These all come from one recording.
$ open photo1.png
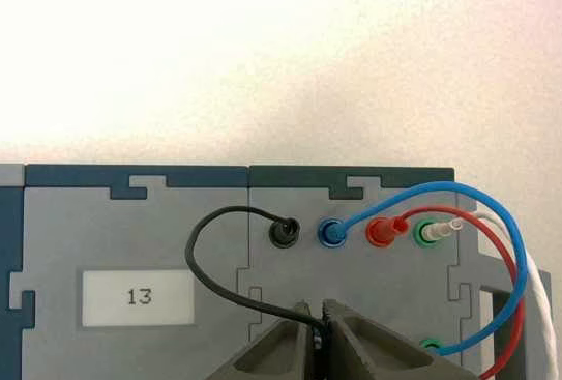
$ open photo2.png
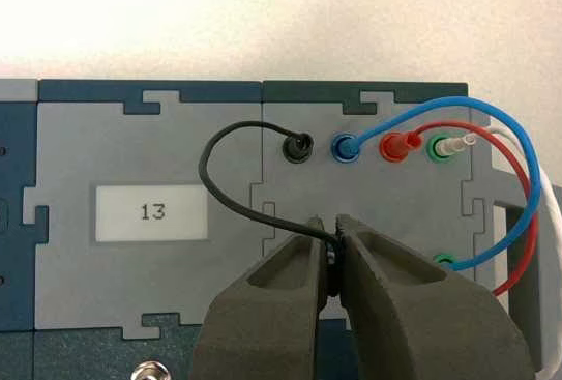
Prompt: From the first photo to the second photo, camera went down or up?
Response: down

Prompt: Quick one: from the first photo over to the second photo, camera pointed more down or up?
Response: down

